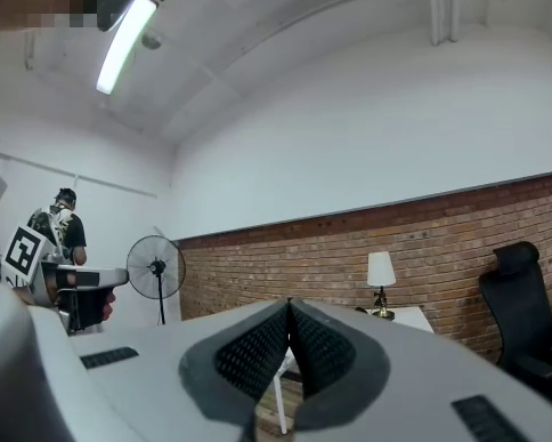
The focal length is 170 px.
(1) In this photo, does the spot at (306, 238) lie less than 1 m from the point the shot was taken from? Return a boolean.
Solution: False
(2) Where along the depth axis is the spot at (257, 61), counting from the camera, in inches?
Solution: The depth is 57.8 in.
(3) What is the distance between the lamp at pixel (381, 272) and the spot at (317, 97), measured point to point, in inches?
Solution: Roughly 59.1 in.
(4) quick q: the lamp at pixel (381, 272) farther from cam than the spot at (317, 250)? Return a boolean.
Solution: False
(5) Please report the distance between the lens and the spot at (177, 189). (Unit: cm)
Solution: Approximately 258.7 cm.
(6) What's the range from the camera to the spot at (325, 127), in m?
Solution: That's 1.241 m.
